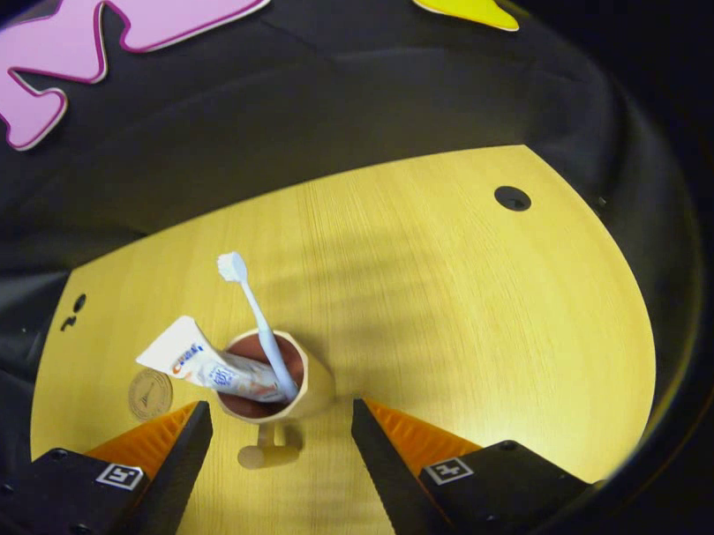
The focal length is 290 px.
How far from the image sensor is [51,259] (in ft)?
1.153

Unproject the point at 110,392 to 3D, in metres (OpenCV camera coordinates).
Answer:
(-0.353, 0.218, 0.262)

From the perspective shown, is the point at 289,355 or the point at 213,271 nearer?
the point at 289,355

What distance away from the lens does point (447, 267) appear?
12.37 inches

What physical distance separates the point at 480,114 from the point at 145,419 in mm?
676

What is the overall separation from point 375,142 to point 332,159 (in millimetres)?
72

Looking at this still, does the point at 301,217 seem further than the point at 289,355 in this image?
Yes

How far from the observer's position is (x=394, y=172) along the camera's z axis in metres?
0.434

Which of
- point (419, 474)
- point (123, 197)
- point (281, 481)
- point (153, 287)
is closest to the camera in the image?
point (419, 474)

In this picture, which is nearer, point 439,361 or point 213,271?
point 439,361

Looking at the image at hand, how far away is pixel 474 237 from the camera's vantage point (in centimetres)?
33.3

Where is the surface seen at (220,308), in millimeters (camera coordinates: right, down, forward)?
(-177, 62, 335)

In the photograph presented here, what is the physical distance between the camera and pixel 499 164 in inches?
16.13

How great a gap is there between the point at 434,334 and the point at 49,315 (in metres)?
0.885

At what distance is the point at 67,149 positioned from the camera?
0.594 feet

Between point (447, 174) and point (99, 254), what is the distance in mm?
704

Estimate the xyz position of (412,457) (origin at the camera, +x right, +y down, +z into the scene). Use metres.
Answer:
(0.028, 0.078, 0.083)

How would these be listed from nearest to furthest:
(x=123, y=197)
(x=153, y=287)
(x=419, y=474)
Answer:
1. (x=419, y=474)
2. (x=123, y=197)
3. (x=153, y=287)

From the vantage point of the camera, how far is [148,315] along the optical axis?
1.131ft

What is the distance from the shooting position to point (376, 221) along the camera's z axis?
0.378 m

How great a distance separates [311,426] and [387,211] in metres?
0.311

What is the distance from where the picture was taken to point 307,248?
371 mm

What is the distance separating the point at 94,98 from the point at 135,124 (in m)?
0.072
